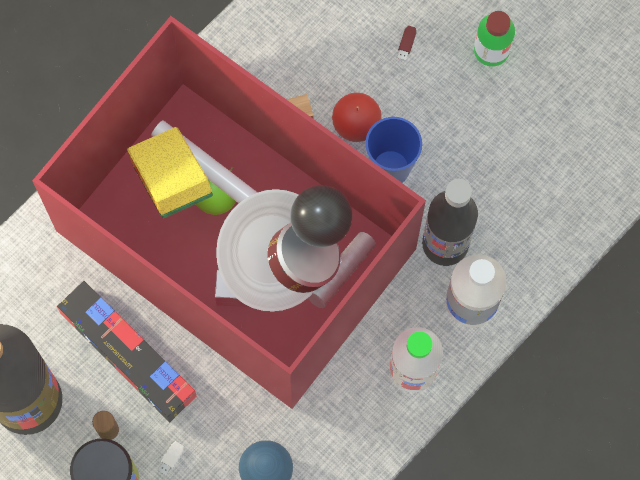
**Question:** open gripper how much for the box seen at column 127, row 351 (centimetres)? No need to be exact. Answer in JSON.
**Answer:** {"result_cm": 5}

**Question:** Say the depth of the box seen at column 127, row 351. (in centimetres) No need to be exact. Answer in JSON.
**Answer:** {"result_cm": 240}

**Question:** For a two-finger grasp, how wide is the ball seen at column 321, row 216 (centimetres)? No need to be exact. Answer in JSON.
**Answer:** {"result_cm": 7}

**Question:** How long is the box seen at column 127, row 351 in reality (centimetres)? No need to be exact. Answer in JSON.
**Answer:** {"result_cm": 20}

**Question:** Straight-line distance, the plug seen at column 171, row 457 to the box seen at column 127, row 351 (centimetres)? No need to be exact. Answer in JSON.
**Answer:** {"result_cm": 14}

